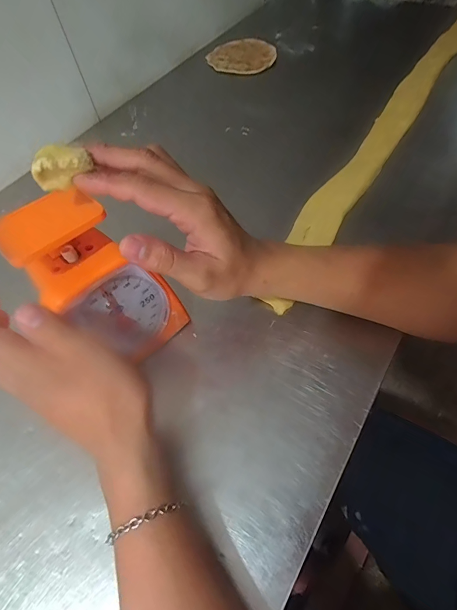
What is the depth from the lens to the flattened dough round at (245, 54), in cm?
71.5
